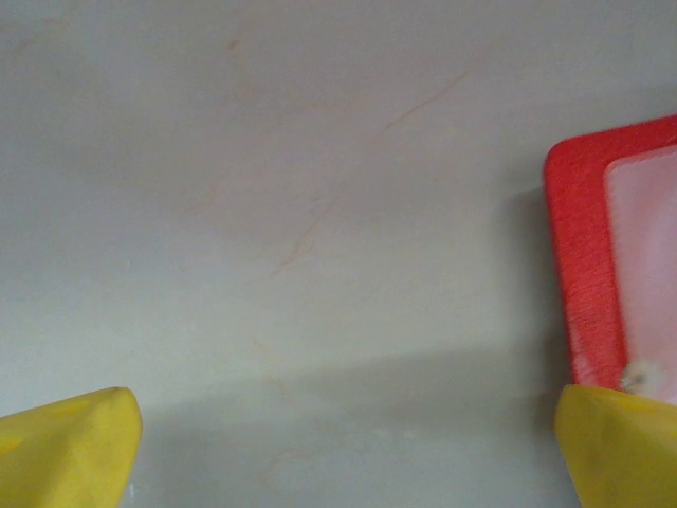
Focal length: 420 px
Camera-to-surface at (260, 483) range? -> 4.7 inches
From this vantage point, how far off is the surface at (144, 471)? -> 4.9 inches
Taking 1.6 inches as the threshold, is the surface at (485, 74) beyond it from the camera? -> Yes
Which is closer to the camera if you compare the surface at (413, 198) and the surface at (67, 448)? -> The surface at (67, 448)
How distant is the surface at (144, 471) from the surface at (67, 448)? -> 2.4 inches
Find the depth of the surface at (661, 380). -> 3.9 inches
How far does the camera sit from the surface at (161, 318)? -> 4.6 inches
